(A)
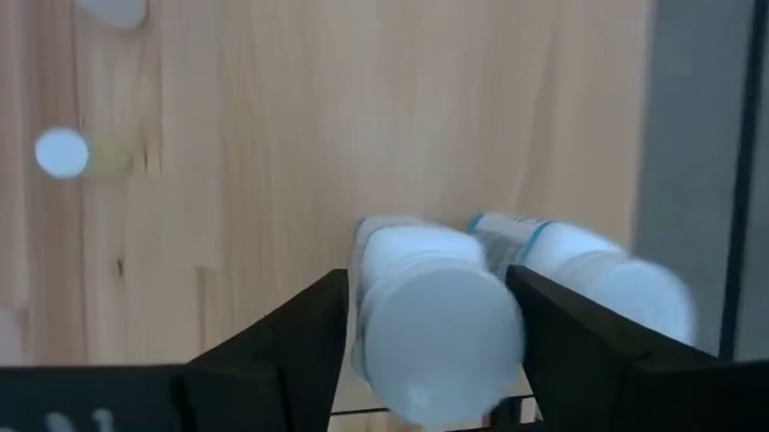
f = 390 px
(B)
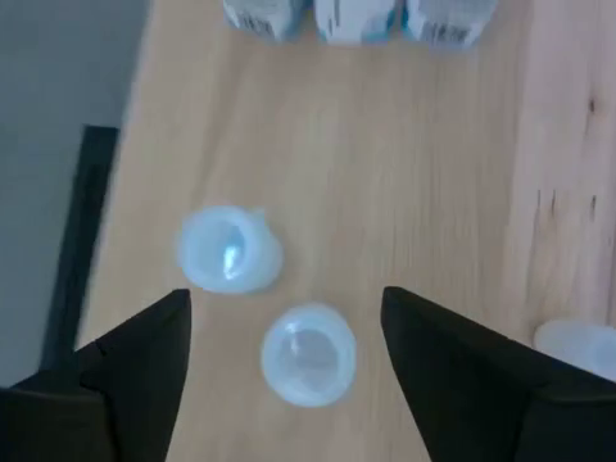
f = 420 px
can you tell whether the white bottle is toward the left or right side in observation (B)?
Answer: Right
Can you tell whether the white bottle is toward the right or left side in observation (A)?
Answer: Right
